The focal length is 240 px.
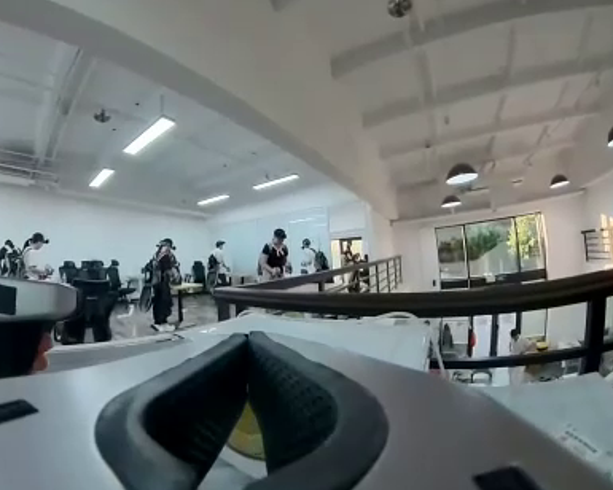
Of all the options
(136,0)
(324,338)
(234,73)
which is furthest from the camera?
(234,73)

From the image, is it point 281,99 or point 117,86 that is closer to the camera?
point 281,99

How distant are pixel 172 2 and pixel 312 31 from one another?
204.5cm

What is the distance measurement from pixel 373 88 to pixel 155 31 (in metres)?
3.593

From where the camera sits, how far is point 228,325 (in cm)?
56.5

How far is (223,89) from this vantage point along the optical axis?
3.942 ft

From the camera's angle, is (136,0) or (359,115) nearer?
(136,0)

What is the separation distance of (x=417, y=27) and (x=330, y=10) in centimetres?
118.7

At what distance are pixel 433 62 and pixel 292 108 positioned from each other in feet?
8.793

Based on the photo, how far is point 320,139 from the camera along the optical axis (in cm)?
246.9

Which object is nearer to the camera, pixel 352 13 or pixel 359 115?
pixel 352 13

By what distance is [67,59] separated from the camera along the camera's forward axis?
136.0 cm

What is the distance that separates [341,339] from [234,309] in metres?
0.909

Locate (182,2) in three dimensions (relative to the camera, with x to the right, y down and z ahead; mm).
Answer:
(-657, -1431, 863)

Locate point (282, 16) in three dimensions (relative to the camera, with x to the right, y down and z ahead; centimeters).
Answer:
(-12.6, -236.8, 186.8)

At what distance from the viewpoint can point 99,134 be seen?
3189 mm

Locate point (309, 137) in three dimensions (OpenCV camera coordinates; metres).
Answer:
(0.058, -1.035, 2.208)

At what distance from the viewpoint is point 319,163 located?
2.614 m

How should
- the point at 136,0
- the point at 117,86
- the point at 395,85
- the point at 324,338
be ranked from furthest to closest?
the point at 395,85, the point at 117,86, the point at 136,0, the point at 324,338

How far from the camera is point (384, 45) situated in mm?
2543

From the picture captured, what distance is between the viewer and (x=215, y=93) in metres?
1.208

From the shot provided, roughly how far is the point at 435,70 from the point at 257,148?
388.7 centimetres

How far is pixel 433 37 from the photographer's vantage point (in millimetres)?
2319
